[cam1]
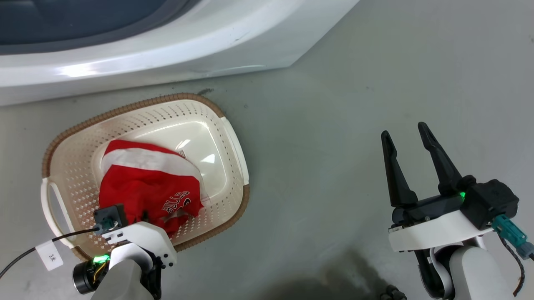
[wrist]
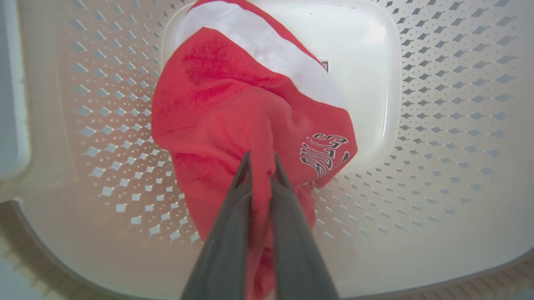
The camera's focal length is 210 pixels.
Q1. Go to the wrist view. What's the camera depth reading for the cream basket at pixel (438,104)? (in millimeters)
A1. 187

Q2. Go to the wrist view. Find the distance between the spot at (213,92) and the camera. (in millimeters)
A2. 187

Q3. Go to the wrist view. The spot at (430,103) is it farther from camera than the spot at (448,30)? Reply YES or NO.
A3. YES

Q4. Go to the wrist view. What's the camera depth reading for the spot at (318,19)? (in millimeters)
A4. 219

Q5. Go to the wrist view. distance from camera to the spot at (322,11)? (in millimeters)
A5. 212

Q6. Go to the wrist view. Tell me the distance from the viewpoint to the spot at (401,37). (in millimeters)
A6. 211

